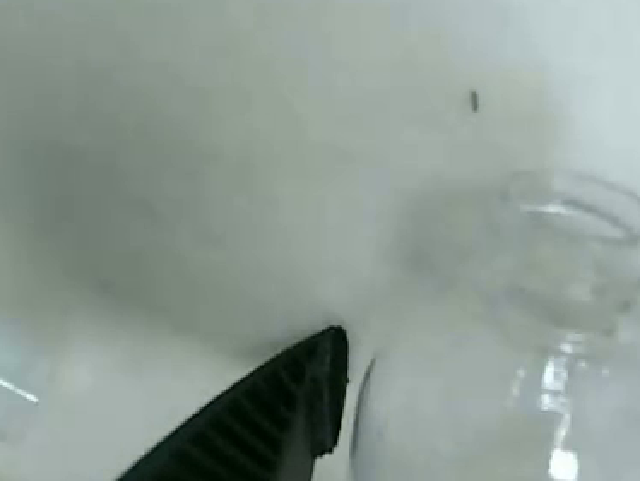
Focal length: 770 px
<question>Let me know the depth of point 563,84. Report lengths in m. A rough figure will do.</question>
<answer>0.10m</answer>
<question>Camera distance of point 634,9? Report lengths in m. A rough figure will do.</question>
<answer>0.10m</answer>
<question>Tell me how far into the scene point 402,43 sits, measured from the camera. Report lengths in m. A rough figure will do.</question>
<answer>0.11m</answer>
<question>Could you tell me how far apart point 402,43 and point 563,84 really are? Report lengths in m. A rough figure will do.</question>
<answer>0.02m</answer>
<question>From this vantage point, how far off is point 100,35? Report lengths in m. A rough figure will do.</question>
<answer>0.11m</answer>
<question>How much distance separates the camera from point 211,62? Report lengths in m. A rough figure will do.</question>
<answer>0.11m</answer>
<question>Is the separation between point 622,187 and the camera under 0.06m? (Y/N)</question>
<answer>N</answer>
